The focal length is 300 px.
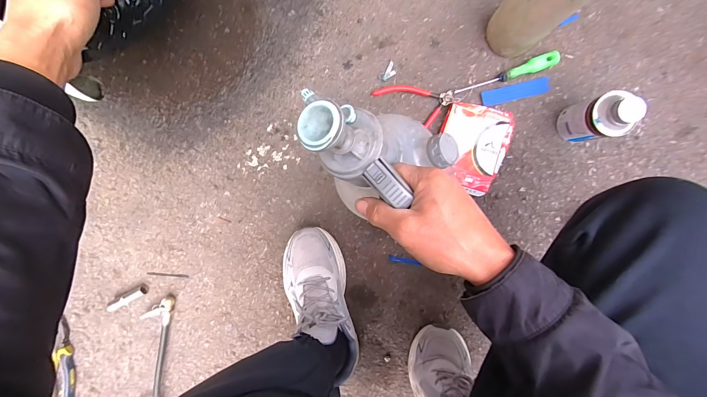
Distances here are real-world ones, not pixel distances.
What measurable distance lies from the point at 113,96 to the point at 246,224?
35.3 cm

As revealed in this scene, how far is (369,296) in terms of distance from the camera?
582 millimetres

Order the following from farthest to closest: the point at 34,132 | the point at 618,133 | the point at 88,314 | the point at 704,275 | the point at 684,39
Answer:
the point at 88,314 → the point at 684,39 → the point at 618,133 → the point at 704,275 → the point at 34,132

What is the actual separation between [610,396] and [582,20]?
578 mm

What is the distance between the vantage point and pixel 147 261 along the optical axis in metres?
0.602

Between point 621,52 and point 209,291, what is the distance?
34.30 inches

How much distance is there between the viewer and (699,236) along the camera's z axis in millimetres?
251

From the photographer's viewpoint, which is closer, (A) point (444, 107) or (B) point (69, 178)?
(B) point (69, 178)

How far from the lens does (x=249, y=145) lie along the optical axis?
571 millimetres

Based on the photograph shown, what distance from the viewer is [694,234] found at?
0.830 feet

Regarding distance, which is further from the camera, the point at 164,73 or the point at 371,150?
the point at 164,73

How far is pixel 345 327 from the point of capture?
484mm

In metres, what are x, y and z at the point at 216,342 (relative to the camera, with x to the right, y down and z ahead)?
(-0.279, 0.294, 0.611)

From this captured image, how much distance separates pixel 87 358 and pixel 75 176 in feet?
2.074

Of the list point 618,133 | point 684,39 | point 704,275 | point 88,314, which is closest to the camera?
point 704,275

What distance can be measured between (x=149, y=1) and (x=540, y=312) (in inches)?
21.67

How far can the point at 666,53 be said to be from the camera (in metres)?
0.504

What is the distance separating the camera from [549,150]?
0.534 m

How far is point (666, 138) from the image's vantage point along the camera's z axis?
516 mm

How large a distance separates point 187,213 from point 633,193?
2.210 ft

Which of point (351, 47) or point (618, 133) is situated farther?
point (351, 47)

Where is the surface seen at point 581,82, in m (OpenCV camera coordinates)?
(0.397, -0.202, 0.521)

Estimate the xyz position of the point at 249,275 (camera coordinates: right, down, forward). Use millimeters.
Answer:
(-207, 153, 594)
